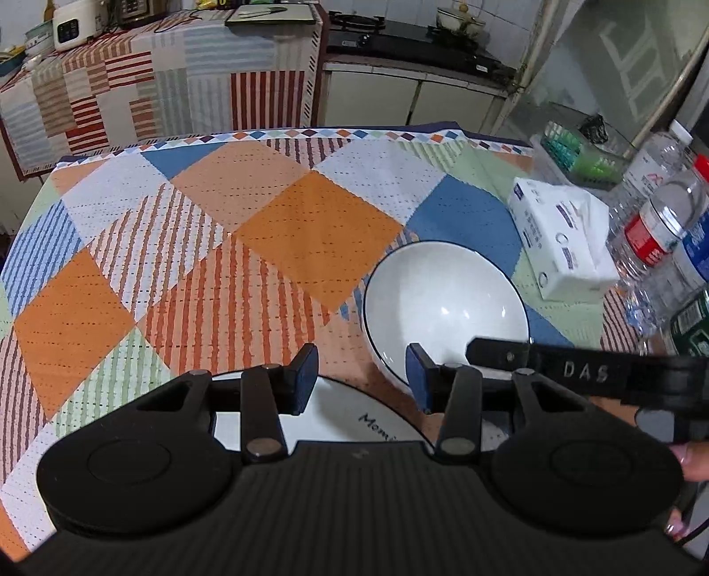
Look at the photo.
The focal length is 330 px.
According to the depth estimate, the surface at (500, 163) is 17.2 in from the camera.
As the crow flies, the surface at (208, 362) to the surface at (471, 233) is 11.2 in.
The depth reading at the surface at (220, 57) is 32.5 in.
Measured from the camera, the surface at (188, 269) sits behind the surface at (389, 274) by 1.4 in.
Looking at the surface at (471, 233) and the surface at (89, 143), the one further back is the surface at (89, 143).
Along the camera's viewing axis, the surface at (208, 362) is 8.8 in out.
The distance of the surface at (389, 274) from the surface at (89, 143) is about 53.4 in.
